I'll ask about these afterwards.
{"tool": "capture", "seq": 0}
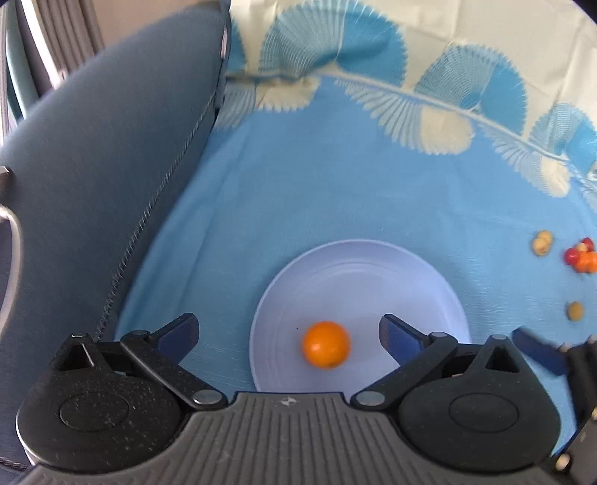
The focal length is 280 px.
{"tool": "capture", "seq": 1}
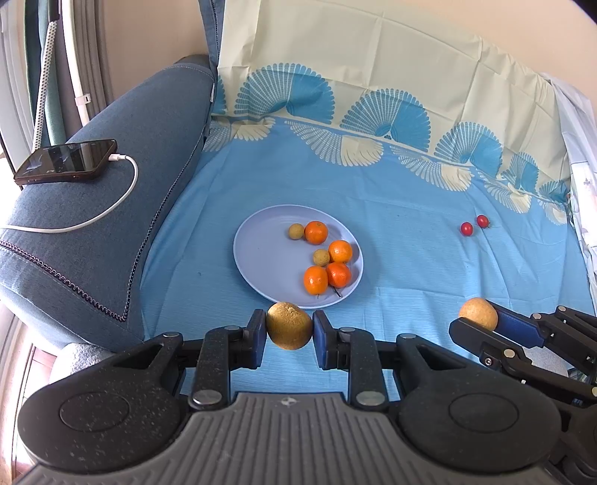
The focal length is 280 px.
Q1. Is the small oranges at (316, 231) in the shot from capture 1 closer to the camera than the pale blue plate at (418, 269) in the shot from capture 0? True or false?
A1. False

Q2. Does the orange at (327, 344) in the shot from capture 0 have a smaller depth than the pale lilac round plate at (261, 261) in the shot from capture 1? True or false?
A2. True

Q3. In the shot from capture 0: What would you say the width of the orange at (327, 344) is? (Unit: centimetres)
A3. 3.8

